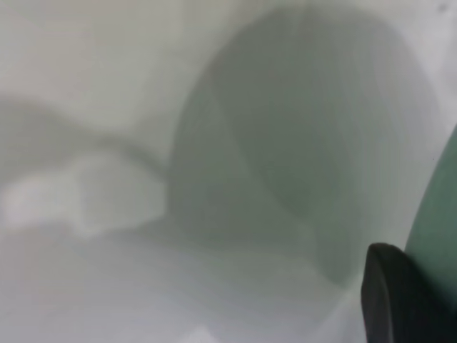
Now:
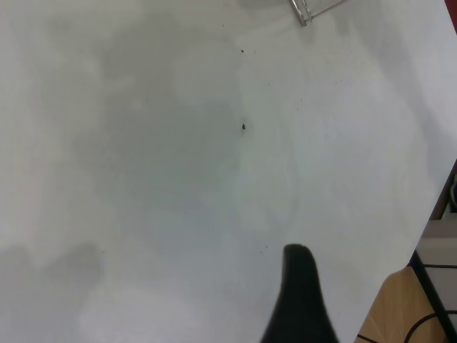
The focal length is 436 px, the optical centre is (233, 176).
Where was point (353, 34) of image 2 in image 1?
out of view
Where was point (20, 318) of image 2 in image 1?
[204, 225]
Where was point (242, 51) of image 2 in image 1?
out of view
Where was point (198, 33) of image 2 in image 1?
out of view
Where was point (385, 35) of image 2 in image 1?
out of view
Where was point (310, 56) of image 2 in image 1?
out of view
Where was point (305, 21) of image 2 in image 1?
out of view
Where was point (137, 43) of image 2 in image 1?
out of view
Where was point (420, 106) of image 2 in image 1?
out of view
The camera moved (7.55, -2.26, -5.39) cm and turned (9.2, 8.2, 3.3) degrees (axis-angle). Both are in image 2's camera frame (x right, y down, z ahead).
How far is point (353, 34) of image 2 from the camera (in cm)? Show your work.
Match in image 1: out of view, so can't triangulate
Depth by eye ~ 50.8 cm
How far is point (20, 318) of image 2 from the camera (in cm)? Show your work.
Match in image 1: (204, 225)
Lens distortion: small
Corrected for the turn = (204, 225) rotated by (-9.2, -8.2, -3.3) degrees = (143, 303)
Parallax in x = 143 - 20 = 123 px
Pixels from centre = 143 - 233 = -90 px
Depth = (focal length * move right - pixels from centre * move ahead) / parallax = (436 * 7.55 - (-90) * (-5.39)) / 123 = (3291.8 - 485.1) / 123 = 2806.7 / 123 = 22.8 cm
